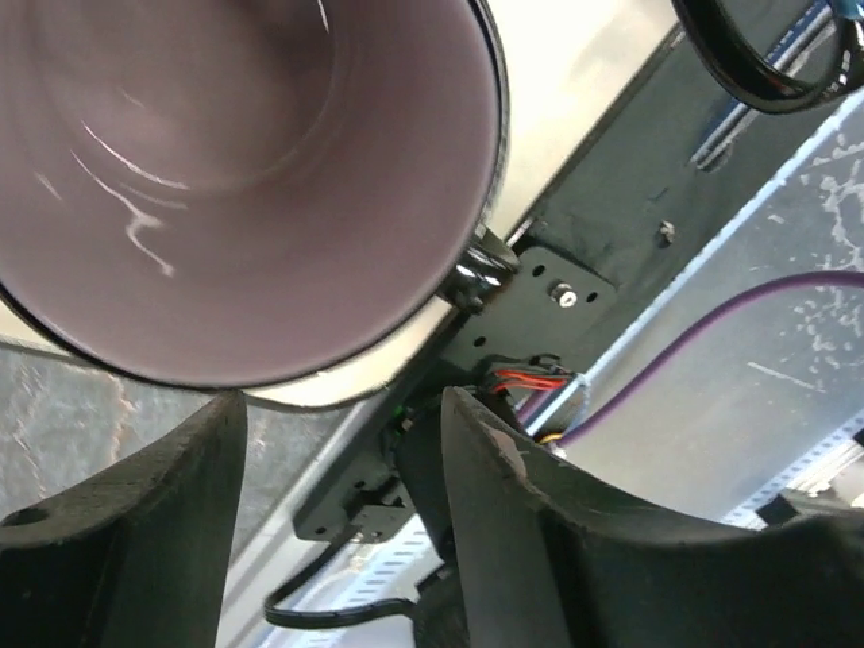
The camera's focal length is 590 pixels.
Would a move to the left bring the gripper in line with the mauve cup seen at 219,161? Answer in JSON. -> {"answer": true}
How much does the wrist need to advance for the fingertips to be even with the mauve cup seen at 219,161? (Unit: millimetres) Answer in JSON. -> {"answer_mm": 70}
